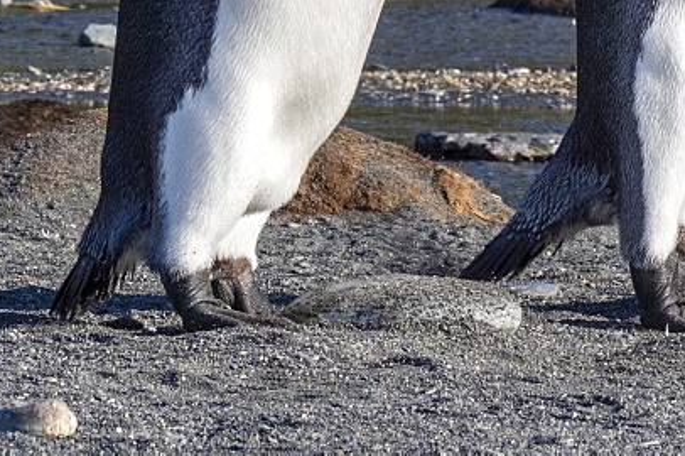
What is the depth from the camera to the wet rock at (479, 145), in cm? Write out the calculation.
Edges: (413, 146), (558, 147)
True span across the line of sight ≈ 34.7 cm
Apparent span = √((558 - 413)² + (147 - 146)²) = 145 px
Focal length ≈ 4280 px
Depth = focal length · true span / apparent span = 4280 · 34.7 / 145 = 1024.2 cm
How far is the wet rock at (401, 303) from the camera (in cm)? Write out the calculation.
Edges: (282, 309), (522, 313)
True span across the line of sight ≈ 36.5 cm
Apparent span = √((522 - 282)² + (313 - 309)²) = 240 px
Depth = focal length · true span / apparent span = 4280 · 36.5 / 240 = 650.9 cm
